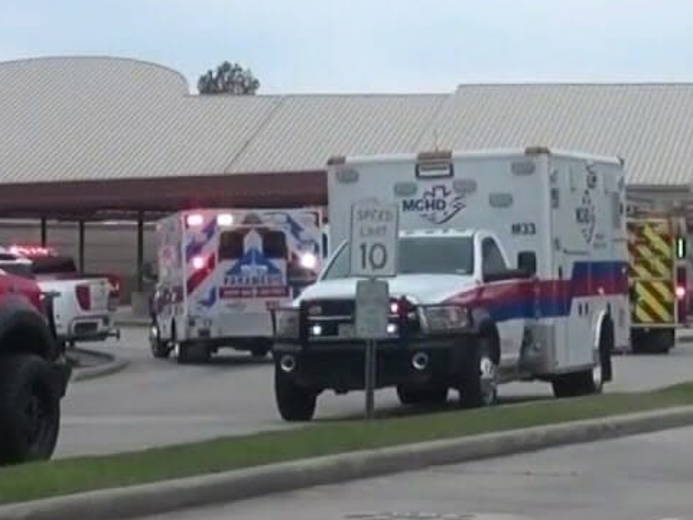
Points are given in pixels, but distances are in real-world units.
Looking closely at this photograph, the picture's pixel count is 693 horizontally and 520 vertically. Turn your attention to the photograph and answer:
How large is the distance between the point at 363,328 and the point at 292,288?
17786mm

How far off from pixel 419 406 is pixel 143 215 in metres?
43.0

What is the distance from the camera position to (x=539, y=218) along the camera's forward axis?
26.5 m

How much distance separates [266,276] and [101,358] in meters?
2.89

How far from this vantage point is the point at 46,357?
722 inches

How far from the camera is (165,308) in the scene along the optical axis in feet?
131

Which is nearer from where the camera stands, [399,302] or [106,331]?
[399,302]

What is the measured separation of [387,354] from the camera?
2464 centimetres

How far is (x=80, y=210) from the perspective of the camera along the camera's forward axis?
65346 mm

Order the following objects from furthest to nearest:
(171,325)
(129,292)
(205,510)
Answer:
(129,292) > (171,325) > (205,510)

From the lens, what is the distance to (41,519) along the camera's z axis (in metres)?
13.6

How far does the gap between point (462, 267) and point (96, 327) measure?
670 inches

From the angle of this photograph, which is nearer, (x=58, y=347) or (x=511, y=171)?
(x=58, y=347)

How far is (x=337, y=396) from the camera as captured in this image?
2983cm

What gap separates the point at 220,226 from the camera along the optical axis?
38.8 meters

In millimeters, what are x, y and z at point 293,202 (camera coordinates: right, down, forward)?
(-1348, -1459, 64118)

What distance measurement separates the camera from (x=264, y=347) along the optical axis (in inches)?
1576

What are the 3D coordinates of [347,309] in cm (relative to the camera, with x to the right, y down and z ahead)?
(1, 49, 2460)

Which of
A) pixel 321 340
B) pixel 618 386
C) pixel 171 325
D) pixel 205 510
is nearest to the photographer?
pixel 205 510

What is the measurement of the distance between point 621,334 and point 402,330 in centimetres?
585

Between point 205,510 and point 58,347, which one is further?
point 58,347

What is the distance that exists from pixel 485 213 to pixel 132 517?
1261cm

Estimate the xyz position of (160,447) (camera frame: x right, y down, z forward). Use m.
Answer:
(-1.41, 1.42, 19.03)
